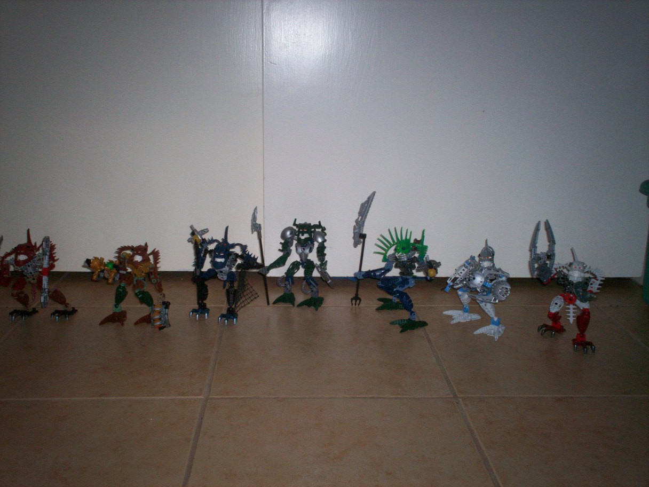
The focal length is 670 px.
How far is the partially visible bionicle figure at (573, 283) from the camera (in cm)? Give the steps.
Endpoints: (545, 219), (545, 334)
Real size ~ 20.9 cm
Apparent size = 334 - 219 = 115 px
Distance = focal length * real size / apparent size = 670 * 20.9 / 115 = 121.8 cm
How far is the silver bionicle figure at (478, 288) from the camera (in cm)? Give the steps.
Endpoints: (485, 239), (485, 334)
Real size ~ 18.1 cm
Apparent size = 334 - 239 = 95 px
Distance = focal length * real size / apparent size = 670 * 18.1 / 95 = 127.7 cm
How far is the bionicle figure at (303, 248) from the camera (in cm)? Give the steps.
Endpoints: (294, 219), (294, 305)
Real size ~ 17.6 cm
Apparent size = 305 - 219 = 86 px
Distance = focal length * real size / apparent size = 670 * 17.6 / 86 = 137.1 cm
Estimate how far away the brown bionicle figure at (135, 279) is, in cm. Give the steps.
Endpoints: (122, 246), (122, 325)
Real size ~ 15.2 cm
Apparent size = 325 - 246 = 79 px
Distance = focal length * real size / apparent size = 670 * 15.2 / 79 = 128.9 cm
